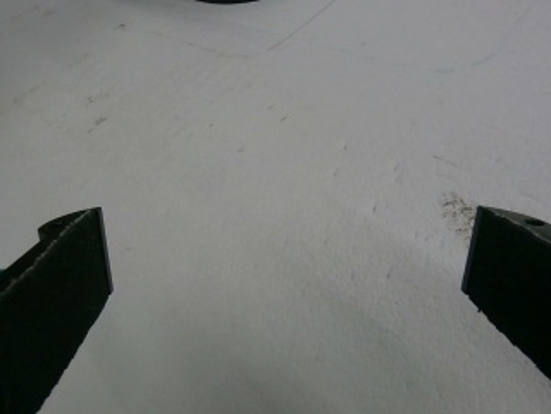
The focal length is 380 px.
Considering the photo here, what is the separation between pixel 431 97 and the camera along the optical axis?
0.214 m

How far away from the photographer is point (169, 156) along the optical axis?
0.703 ft

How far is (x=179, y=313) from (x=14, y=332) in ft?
0.324

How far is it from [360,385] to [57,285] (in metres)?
0.103

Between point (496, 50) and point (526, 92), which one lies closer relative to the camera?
point (526, 92)

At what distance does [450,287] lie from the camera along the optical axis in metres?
0.146

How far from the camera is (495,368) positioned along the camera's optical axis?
12.7 centimetres

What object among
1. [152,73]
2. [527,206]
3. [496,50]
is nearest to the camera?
[527,206]

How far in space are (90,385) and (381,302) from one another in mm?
116

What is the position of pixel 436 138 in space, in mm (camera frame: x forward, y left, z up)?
(194, -80, 34)

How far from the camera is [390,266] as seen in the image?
0.507ft

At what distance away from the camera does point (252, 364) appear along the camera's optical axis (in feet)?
0.448

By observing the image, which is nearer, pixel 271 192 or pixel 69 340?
pixel 69 340

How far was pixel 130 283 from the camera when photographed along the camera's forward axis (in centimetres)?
16.4

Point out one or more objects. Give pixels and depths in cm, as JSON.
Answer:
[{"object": "white table cover", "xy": [252, 147], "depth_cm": 20.9}]

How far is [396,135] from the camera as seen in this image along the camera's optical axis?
7.86 inches

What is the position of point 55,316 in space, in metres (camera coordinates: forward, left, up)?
(0.068, 0.042, -0.021)

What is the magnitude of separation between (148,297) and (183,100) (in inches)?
5.55
